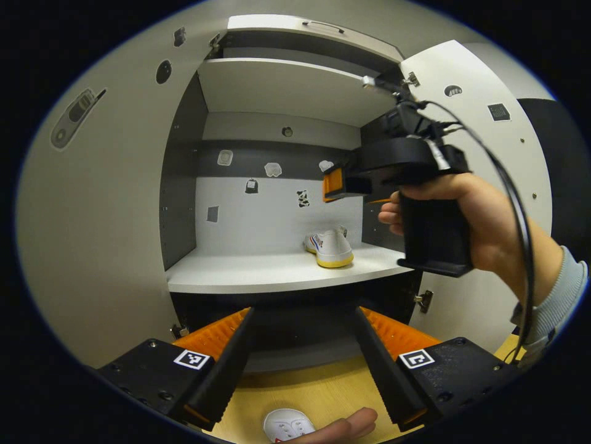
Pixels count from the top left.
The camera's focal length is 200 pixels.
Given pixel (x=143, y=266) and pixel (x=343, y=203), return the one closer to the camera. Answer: Pixel (x=143, y=266) is closer.
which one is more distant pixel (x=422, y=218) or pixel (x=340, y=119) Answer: Pixel (x=340, y=119), by depth.
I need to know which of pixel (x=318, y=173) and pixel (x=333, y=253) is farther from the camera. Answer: Pixel (x=318, y=173), it's more distant.
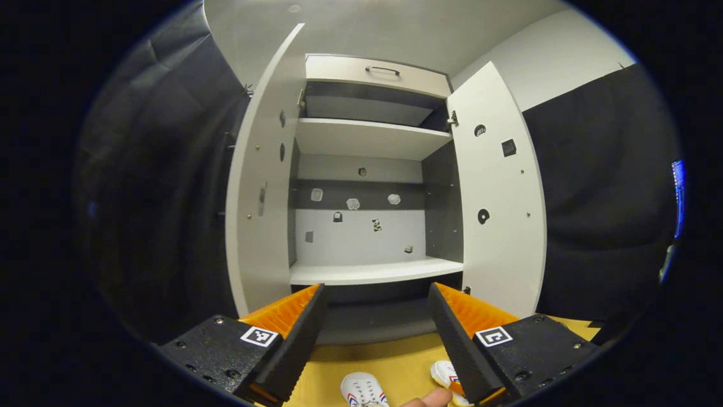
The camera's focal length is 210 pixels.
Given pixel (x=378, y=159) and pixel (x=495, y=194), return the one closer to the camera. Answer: Pixel (x=495, y=194) is closer.
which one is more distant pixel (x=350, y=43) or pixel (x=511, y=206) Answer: Pixel (x=350, y=43), by depth.
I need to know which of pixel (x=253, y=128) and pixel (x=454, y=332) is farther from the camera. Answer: Pixel (x=253, y=128), it's more distant.
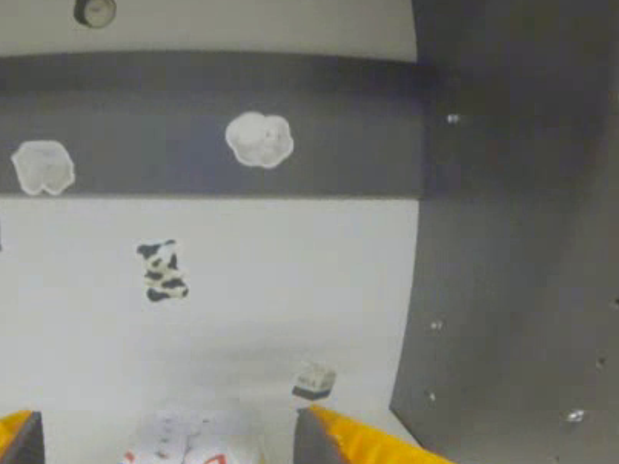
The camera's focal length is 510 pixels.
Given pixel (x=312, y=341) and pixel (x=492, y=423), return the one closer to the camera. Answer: Pixel (x=492, y=423) is closer.
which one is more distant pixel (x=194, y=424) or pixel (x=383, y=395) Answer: Pixel (x=383, y=395), by depth.
